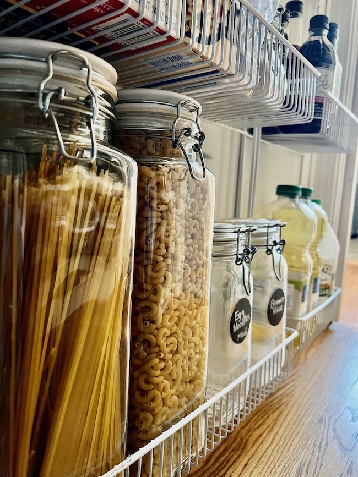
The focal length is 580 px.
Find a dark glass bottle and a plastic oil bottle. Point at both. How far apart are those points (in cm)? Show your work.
Dark glass bottle: pixel (323, 65), depth ≈ 92.9 cm
Plastic oil bottle: pixel (294, 244), depth ≈ 98.4 cm
Gap in the image plane ≈ 29.1 cm
Depth gap = 98.4 − 92.9 = 5.5 cm
Distance = √(gap in the image plane² + depth gap²) = √(29.1² + 5.5²) = 29.6 cm
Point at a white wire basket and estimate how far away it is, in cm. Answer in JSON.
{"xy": [315, 321], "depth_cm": 100.8}
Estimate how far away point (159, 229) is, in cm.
56.6
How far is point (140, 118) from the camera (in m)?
0.59
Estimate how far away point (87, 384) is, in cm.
51.7
